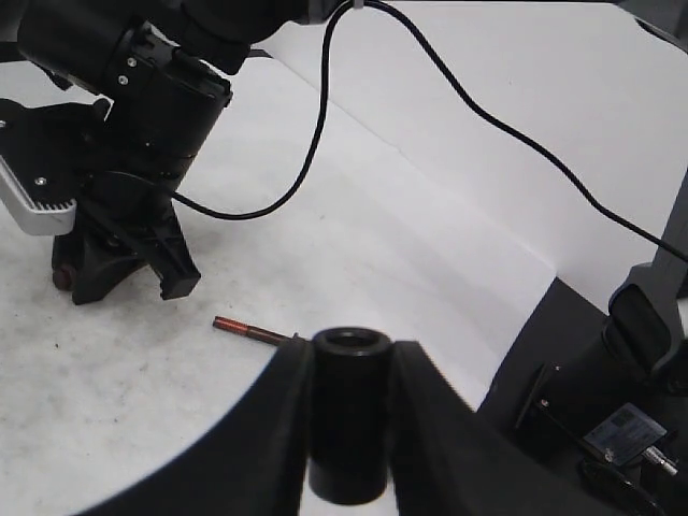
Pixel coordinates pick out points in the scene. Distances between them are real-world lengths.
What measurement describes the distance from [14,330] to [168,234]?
111 mm

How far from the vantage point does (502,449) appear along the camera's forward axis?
7.5 centimetres

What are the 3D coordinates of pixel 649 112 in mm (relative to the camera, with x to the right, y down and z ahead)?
(352, -142, 620)

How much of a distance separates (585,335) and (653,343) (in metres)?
0.202

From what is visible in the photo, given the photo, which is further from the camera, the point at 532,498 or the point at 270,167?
the point at 270,167

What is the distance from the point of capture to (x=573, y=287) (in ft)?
2.440

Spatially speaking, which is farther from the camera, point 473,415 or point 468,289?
point 468,289

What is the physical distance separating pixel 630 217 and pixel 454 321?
0.293 m

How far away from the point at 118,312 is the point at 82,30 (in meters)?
0.195

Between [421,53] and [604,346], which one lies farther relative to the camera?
[421,53]

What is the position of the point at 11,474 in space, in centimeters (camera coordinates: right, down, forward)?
(-17.4, 12.5, 27.9)

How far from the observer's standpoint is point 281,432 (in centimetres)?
7.9

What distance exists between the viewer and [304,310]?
47.3 centimetres

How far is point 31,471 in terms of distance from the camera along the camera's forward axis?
0.284m

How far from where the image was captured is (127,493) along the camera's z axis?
0.203 ft

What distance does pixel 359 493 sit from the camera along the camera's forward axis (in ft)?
0.355

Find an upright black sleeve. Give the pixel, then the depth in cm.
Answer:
[346,420], 10.6 cm

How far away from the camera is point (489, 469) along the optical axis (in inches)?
2.75
